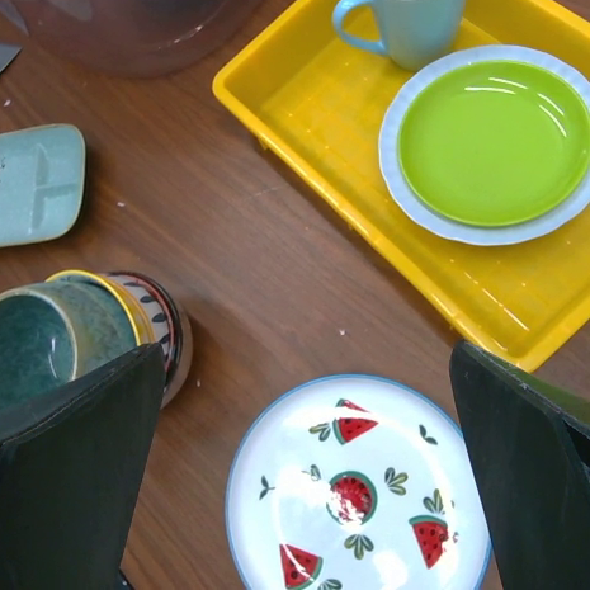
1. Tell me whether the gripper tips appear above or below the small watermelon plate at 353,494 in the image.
above
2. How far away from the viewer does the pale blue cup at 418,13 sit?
39.6 cm
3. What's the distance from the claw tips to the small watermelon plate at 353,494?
28.6 cm
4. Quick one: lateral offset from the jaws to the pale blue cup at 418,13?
right 8.7 cm
